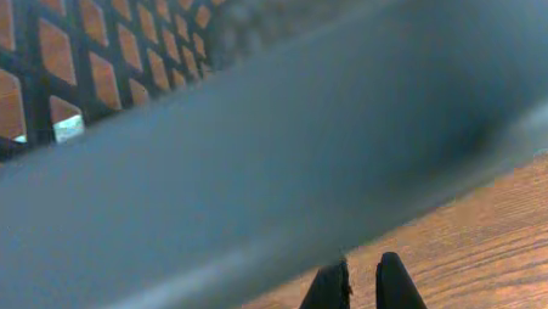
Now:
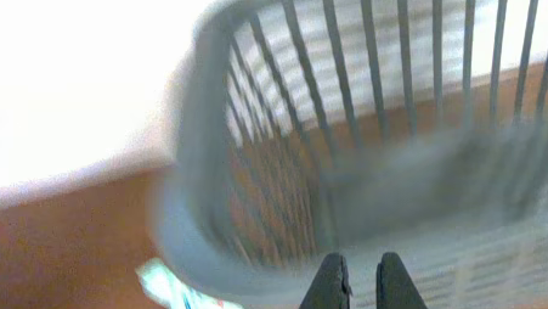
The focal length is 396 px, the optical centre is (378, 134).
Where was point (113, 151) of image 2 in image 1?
out of view
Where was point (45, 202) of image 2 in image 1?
out of view
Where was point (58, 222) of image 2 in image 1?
out of view
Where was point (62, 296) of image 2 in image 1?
out of view
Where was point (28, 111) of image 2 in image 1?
out of view
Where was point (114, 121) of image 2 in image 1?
out of view
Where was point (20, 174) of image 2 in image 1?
out of view
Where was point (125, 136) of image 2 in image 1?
out of view
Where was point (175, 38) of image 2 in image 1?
out of view
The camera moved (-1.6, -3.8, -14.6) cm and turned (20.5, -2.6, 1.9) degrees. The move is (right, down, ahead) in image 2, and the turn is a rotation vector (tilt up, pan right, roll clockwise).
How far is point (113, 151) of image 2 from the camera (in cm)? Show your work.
Same point in image 1: out of view, so can't triangulate
Depth by eye ≈ 57.3 cm
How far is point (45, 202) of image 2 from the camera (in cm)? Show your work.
Same point in image 1: out of view, so can't triangulate
Depth by eye ≈ 57.9 cm
